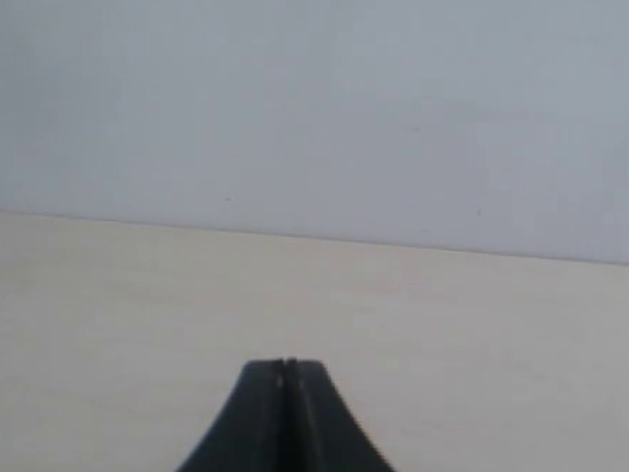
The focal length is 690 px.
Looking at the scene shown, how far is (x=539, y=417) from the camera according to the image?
480 mm

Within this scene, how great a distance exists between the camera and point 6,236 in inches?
25.94

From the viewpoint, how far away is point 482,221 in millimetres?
739

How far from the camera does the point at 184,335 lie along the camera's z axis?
529 mm

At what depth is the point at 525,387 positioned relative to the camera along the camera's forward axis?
511mm

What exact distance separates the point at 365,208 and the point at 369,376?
10.22 inches

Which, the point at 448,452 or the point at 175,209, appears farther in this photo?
the point at 175,209

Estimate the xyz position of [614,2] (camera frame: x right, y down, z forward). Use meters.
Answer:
(0.265, -0.208, 0.633)

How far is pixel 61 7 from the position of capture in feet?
2.012

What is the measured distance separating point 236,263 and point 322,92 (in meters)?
0.182

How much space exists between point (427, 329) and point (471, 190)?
20.2cm

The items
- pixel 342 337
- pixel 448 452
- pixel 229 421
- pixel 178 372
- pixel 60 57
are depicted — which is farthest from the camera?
pixel 60 57

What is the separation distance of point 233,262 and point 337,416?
569mm

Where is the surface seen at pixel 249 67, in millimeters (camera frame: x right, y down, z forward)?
(-61, -158, 647)

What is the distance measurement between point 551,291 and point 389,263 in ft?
0.497

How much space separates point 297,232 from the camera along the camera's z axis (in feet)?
2.411

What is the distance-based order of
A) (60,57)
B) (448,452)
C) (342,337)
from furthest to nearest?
(60,57) → (342,337) → (448,452)

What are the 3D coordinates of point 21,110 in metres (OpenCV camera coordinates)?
(-0.281, -0.120, 0.658)

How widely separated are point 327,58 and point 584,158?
0.910 ft

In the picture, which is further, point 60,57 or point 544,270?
point 544,270

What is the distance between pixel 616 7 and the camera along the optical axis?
2.084 ft

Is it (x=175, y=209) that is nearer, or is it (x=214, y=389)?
(x=214, y=389)

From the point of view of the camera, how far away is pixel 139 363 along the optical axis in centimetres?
48.8
